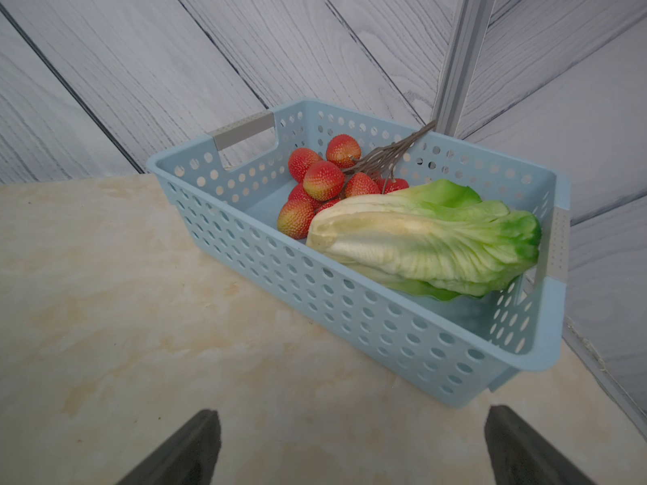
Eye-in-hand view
Prompt: Horizontally speaking, is the pale blue perforated basket seen at [456, 346] right of the tool tip? Yes or no?
Response: yes

Prompt: What's the horizontal offset of the leafy vegetable seen at [437, 243] from the tool tip in this view?
Response: 6 centimeters to the right

Prompt: Going by the picture from the wrist, should the gripper shift up or shift down to point at the leafy vegetable seen at [437, 243]?
Response: up

